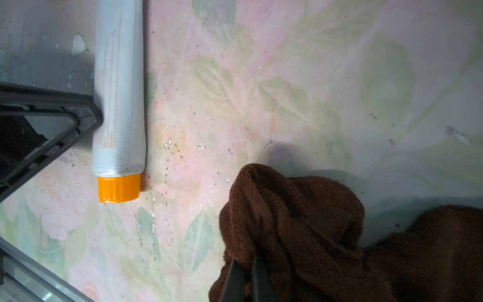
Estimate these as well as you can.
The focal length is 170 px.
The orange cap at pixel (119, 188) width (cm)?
2.0 centimeters
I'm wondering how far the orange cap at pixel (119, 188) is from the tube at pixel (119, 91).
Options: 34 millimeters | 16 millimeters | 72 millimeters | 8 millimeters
72 millimeters
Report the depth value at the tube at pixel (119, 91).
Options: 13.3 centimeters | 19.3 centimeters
13.3 centimeters
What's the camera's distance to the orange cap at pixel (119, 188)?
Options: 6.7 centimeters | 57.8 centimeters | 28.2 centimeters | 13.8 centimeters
13.8 centimeters
